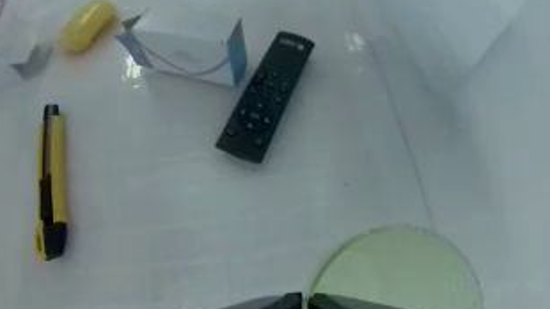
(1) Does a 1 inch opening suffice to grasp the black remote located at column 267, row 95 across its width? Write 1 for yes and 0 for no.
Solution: 0
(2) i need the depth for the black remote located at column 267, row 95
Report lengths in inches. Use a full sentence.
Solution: Measured from the camera, the black remote located at column 267, row 95 is 10.5 inches away.
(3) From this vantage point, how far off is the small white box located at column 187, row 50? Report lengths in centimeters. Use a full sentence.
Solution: The small white box located at column 187, row 50 appears at a camera distance of 23.8 centimeters.
